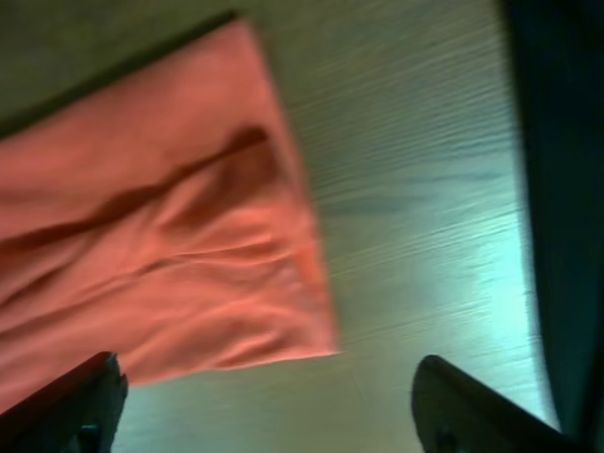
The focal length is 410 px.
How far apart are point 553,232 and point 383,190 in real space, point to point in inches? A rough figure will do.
4 inches
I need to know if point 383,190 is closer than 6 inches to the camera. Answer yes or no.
no
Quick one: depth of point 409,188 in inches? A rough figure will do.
9 inches
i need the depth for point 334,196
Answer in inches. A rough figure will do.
9 inches
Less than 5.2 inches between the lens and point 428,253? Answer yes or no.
no
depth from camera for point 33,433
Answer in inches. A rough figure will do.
2 inches
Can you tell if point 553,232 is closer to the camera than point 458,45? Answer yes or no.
no
